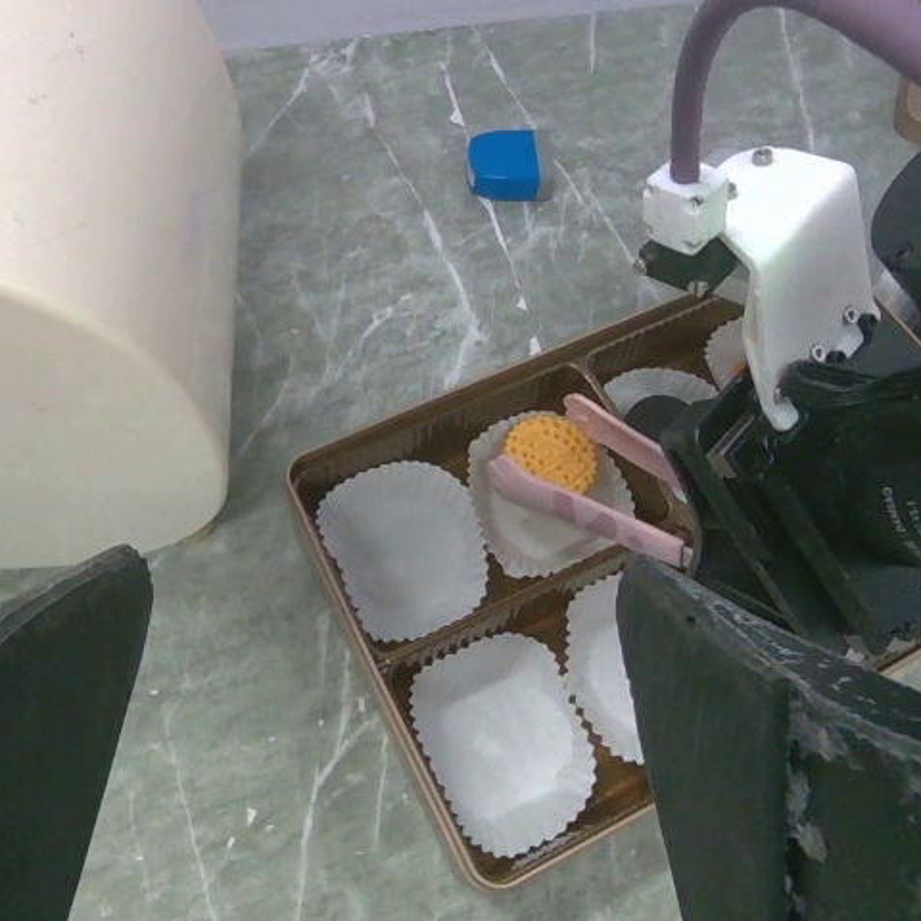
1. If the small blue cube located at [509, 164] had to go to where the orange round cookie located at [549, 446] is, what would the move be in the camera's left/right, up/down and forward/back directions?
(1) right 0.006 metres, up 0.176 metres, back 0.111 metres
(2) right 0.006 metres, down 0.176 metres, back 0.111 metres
(2) right 0.006 metres, down 0.176 metres, back 0.111 metres
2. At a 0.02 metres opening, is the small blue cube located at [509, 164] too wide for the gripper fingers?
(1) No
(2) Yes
(2) Yes
